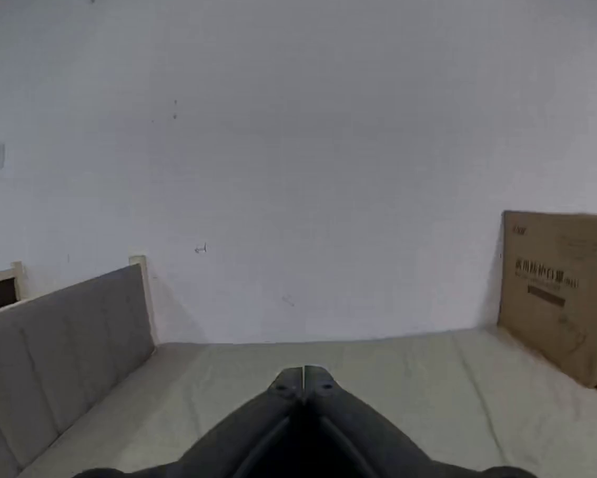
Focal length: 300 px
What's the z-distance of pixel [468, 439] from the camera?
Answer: 0.499 meters
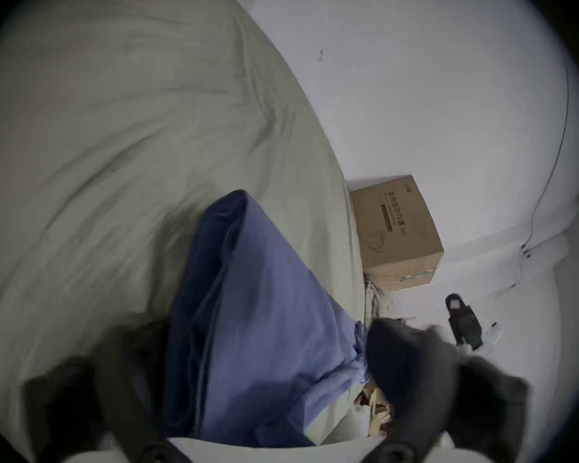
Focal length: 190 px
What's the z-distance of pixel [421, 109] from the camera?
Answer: 0.768 meters
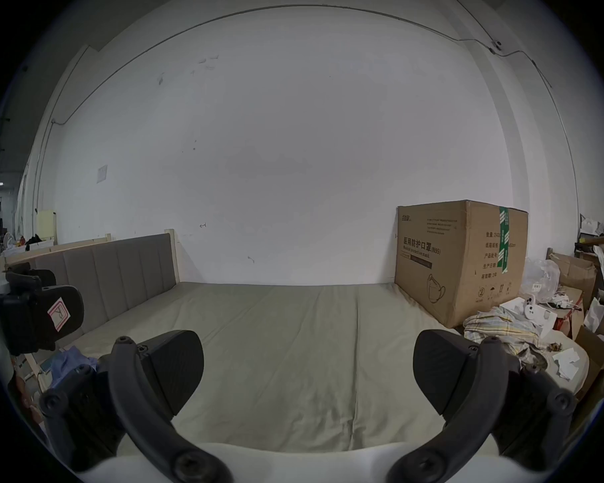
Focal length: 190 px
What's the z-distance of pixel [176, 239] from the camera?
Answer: 1.145 meters
